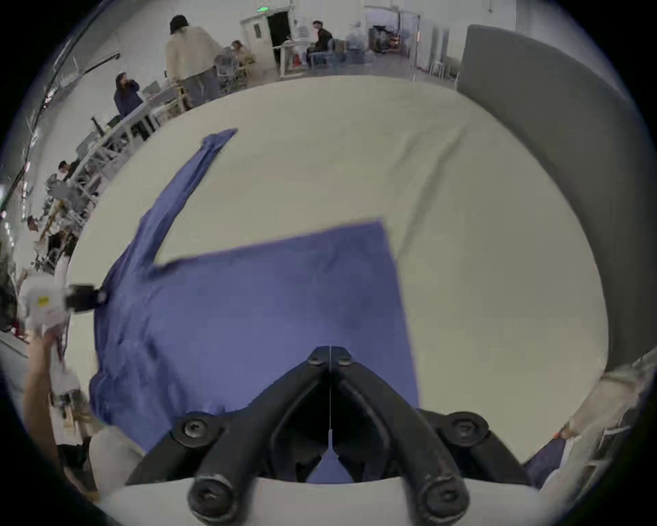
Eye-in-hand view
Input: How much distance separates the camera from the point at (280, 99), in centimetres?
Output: 54.2 cm
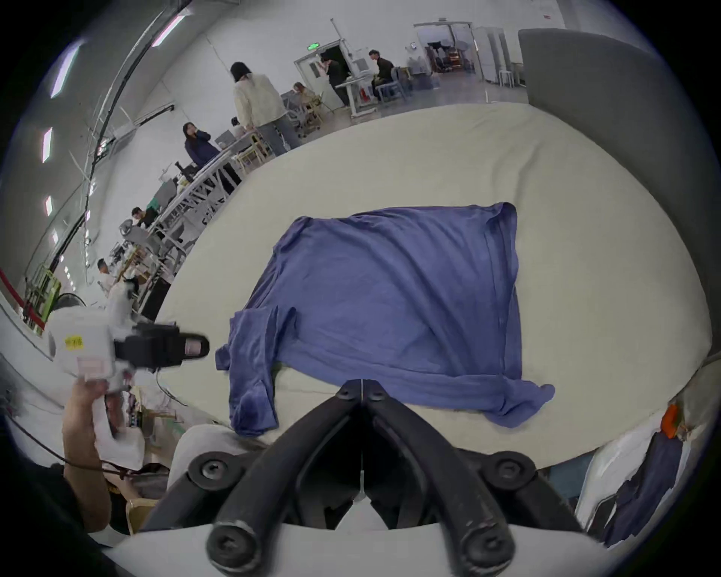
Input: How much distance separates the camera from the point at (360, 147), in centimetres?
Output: 76.5 cm
